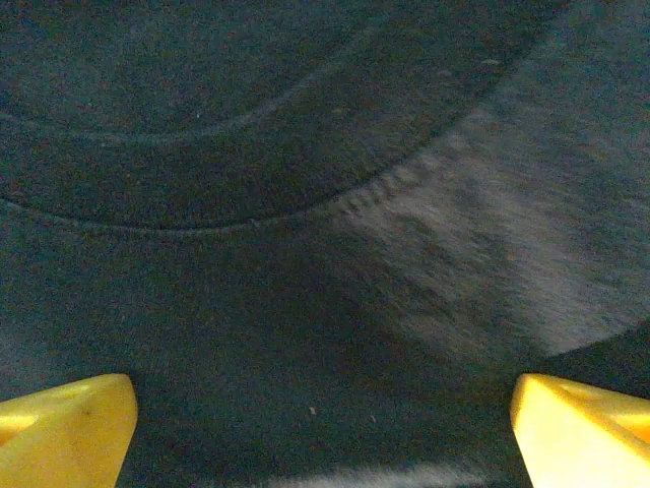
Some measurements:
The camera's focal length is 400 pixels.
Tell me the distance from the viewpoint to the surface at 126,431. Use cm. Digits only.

9.0

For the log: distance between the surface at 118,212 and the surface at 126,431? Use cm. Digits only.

5.2

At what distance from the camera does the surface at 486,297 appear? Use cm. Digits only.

8.7

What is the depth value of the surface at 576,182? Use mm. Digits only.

82

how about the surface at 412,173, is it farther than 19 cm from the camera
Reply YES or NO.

NO

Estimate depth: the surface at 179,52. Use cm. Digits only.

8.9

